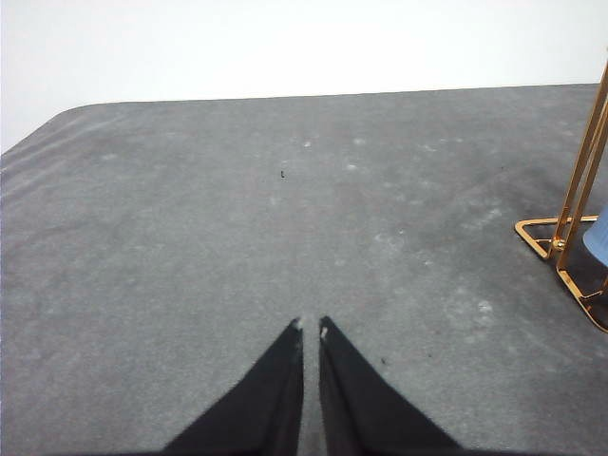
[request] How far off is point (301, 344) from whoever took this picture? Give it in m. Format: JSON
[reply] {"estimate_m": 0.114}
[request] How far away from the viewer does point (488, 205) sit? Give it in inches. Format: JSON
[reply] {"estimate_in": 15.7}
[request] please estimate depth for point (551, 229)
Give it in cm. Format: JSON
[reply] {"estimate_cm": 36.3}
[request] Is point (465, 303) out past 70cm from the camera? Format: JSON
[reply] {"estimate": false}
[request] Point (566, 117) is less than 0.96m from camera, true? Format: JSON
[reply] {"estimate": true}
